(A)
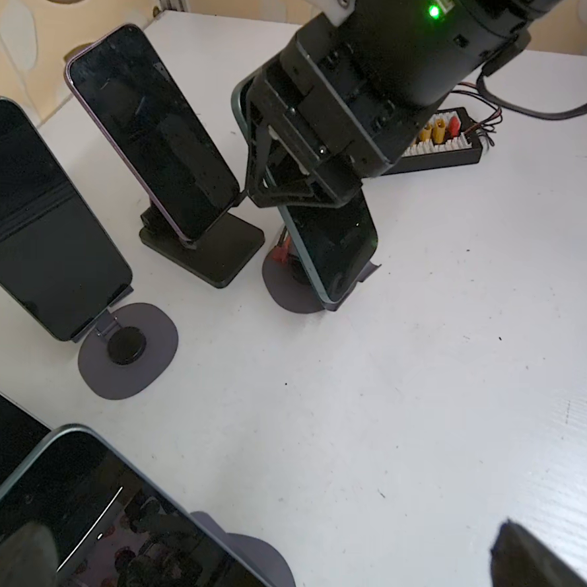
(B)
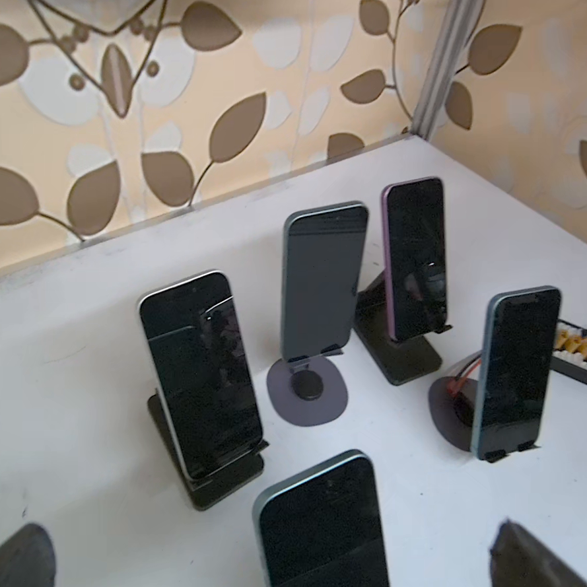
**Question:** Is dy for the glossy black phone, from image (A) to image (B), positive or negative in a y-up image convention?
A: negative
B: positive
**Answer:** A

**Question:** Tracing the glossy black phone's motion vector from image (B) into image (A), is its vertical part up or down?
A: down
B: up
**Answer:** B

